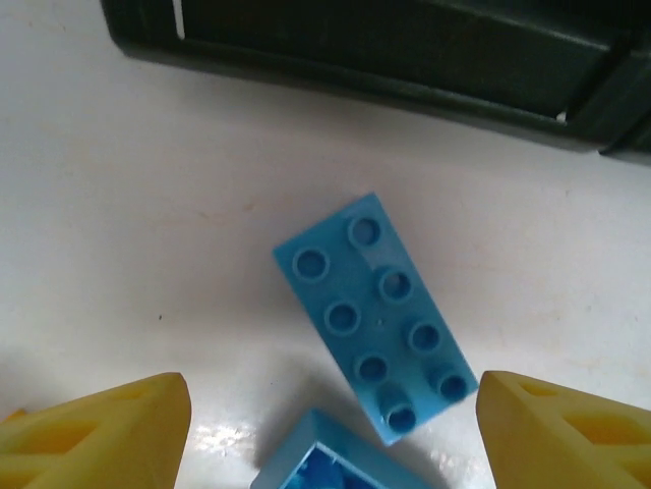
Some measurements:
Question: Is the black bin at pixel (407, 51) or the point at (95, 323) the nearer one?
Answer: black bin at pixel (407, 51)

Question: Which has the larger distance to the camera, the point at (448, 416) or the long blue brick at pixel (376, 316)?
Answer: point at (448, 416)

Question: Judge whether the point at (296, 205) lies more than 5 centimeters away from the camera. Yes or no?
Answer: Yes

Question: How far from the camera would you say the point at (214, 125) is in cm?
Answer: 11.8

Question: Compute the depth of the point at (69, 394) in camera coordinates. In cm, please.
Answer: 11.9

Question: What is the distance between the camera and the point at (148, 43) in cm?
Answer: 8.7

